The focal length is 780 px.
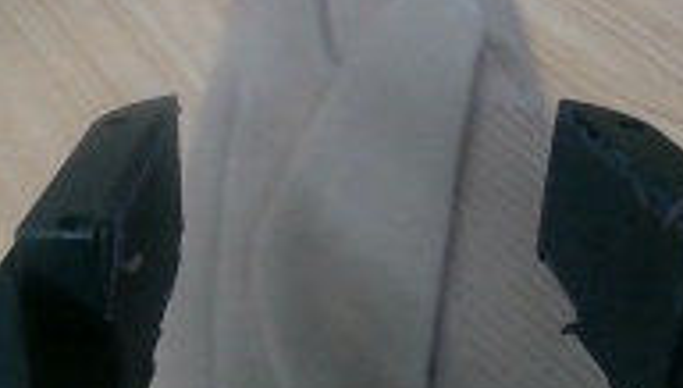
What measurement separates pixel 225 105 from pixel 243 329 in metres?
0.055

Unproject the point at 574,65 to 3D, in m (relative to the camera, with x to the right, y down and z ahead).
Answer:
(0.058, -0.033, 0.197)

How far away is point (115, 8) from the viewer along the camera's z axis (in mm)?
204

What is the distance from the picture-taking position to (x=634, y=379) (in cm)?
8.5

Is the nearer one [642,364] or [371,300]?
[642,364]

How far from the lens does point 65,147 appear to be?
0.603 feet

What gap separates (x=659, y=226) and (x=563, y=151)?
0.021 metres

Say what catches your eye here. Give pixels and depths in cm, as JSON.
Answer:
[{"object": "glove", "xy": [371, 286], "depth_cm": 14.6}]

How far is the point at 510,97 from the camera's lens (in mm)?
171

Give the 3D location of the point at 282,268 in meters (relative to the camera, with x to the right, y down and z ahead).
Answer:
(-0.012, 0.014, 0.153)

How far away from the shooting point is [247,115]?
180 millimetres

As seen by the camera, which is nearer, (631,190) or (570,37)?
(631,190)

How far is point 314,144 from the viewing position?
0.164 meters

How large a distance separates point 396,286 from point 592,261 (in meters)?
0.056

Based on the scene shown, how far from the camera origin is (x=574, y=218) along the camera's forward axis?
0.096 m

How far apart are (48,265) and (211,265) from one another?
10.4cm

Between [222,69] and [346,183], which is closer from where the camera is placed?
[346,183]

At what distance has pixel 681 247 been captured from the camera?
0.076 metres
